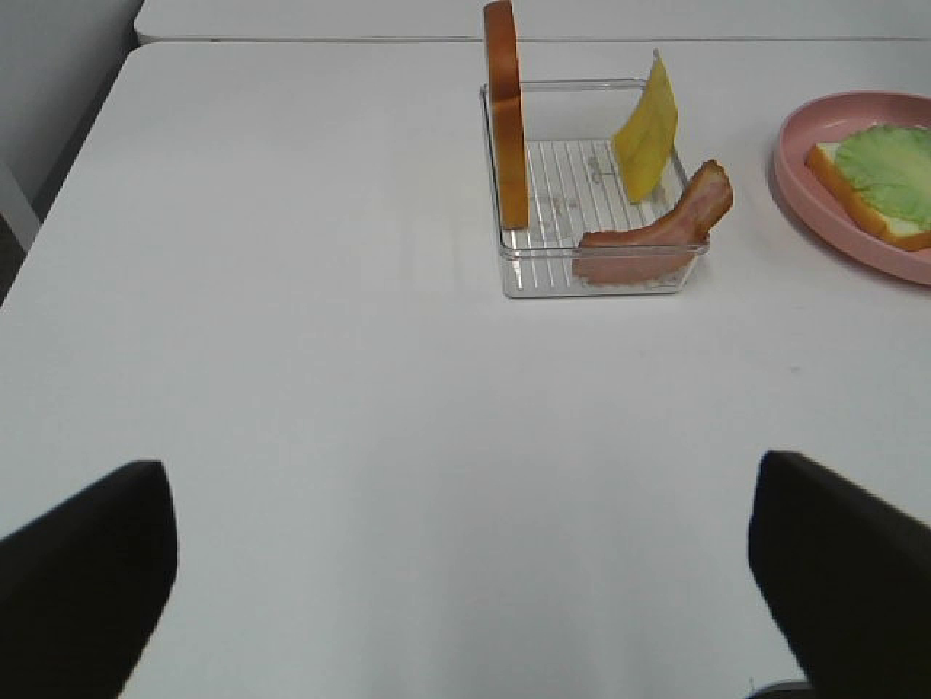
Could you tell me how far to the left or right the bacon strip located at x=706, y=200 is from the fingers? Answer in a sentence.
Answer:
That's 157 mm to the right.
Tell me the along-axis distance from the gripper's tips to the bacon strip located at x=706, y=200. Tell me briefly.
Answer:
344 mm.
